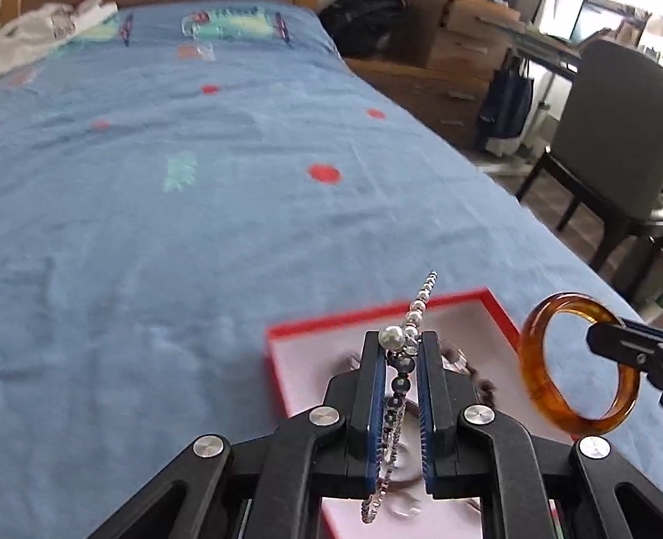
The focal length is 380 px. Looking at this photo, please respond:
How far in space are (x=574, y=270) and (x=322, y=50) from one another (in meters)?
1.096

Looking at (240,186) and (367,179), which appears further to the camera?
(367,179)

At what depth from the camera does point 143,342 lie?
0.276m

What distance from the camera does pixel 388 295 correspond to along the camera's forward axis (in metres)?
0.358

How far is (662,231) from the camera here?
85.3cm

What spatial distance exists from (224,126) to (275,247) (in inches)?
12.02

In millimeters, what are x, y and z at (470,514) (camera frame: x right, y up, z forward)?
(91, -181, 215)

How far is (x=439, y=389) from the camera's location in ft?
0.281

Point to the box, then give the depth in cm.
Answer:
(294, 337), 28.5 cm

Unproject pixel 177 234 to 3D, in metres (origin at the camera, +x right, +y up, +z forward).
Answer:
(-0.165, 0.034, 0.372)

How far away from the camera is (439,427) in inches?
2.84

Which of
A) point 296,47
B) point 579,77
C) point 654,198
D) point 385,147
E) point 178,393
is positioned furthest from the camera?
point 296,47

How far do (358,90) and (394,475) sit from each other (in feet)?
2.813

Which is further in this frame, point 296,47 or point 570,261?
point 296,47

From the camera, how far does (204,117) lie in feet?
1.915

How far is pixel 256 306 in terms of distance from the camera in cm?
32.2

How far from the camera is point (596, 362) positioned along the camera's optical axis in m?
0.311

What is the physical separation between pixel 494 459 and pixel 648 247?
145.9cm
